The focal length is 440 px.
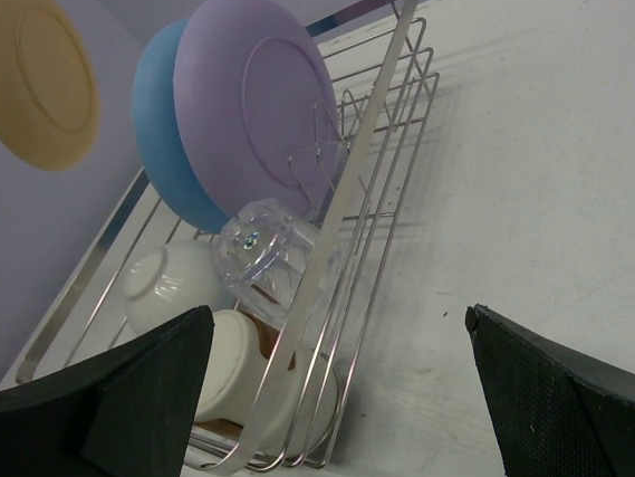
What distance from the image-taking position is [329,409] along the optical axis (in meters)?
0.273

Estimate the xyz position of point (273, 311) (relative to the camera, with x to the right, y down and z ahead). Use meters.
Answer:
(-0.027, 0.046, 0.279)

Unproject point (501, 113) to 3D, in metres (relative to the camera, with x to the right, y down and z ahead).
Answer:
(0.163, -0.111, 0.381)

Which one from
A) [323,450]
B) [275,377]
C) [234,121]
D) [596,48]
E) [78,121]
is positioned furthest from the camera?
[78,121]

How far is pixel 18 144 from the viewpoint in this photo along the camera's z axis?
0.416 metres

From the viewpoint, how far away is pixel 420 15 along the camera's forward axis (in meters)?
0.568

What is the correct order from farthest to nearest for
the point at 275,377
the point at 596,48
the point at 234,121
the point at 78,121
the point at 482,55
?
the point at 78,121, the point at 482,55, the point at 596,48, the point at 234,121, the point at 275,377

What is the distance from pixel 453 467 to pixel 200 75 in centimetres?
29.6

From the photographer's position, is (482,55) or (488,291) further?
(482,55)

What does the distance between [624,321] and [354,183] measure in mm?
174

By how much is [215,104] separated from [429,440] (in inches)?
10.32

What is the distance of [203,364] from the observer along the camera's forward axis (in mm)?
140

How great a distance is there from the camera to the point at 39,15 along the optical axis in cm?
43.6

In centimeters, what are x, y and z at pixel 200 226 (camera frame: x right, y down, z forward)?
(-10.4, -1.1, 39.7)

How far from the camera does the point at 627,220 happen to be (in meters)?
0.264

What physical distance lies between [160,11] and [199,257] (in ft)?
2.116

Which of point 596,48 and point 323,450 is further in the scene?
point 596,48

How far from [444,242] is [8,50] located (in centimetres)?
41.2

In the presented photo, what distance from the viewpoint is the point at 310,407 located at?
25.5 centimetres

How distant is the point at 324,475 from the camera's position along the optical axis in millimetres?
290

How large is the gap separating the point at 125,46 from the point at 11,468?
3.292 ft

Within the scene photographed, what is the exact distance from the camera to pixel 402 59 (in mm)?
525

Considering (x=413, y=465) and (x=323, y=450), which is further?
(x=323, y=450)
